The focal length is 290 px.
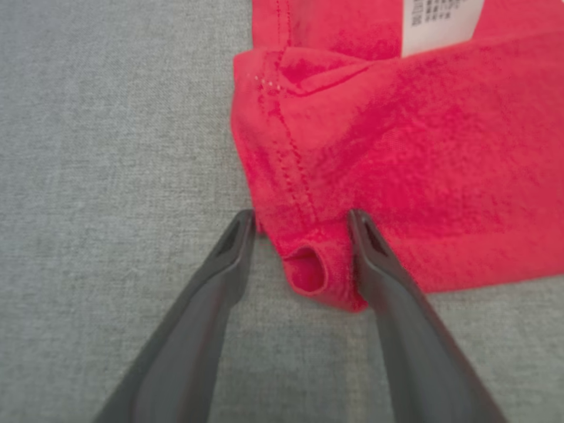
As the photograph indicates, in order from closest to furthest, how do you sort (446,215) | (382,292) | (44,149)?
(382,292) → (446,215) → (44,149)

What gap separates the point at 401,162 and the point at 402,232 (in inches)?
0.94

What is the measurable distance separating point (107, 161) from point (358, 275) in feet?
0.342

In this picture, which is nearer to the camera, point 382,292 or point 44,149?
point 382,292

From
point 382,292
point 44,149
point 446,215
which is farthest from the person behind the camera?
point 44,149

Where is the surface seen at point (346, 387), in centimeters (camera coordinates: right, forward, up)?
(1.9, 8.4, -5.1)

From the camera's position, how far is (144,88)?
0.124 meters

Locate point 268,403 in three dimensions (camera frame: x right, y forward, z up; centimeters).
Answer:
(-0.4, 8.5, -5.7)

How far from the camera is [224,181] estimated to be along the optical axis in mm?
105

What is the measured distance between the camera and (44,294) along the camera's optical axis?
0.102m

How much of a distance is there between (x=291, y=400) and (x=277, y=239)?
0.048 meters

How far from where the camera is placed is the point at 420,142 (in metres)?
0.098

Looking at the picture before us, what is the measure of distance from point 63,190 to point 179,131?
51 mm

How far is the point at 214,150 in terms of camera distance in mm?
110

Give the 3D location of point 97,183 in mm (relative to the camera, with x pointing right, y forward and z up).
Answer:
(-71, 112, 11)

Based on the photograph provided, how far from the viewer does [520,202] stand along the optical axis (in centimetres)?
8.9

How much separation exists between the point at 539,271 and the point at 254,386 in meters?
0.095

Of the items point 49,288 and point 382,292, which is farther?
point 49,288

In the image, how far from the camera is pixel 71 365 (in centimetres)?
9.4

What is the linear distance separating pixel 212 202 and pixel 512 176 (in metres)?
0.102

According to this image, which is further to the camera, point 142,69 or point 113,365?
point 142,69

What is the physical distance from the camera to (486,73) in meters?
0.099

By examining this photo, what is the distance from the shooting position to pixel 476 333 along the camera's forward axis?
0.082 m
